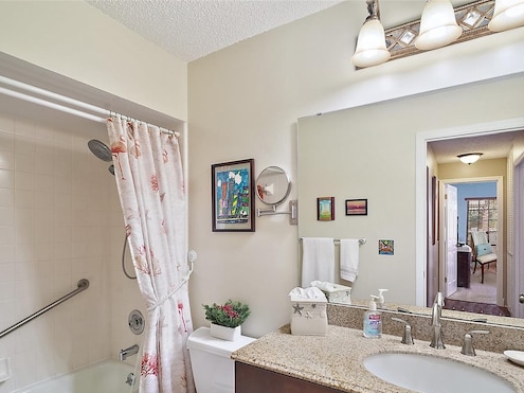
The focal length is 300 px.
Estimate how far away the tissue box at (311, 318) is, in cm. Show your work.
Opposite edges: (290, 318), (327, 318)
True size: about 16.7 cm
Size in the image = 327 - 290 = 37 px
Depth = focal length * true size / size in the image = 300 * 16.7 / 37 = 135.4 cm
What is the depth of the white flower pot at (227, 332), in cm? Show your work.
Opposite edges: (210, 331), (241, 333)
True size: about 17.4 cm
Size in the image = sqrt((241 - 210)^2 + (333 - 331)^2) = 31 px
Depth = focal length * true size / size in the image = 300 * 17.4 / 31 = 168.4 cm
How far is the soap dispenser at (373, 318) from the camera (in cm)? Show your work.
Opposite edges: (372, 299), (372, 338)
True size: about 17.0 cm
Size in the image = 338 - 299 = 39 px
Depth = focal length * true size / size in the image = 300 * 17.0 / 39 = 130.8 cm
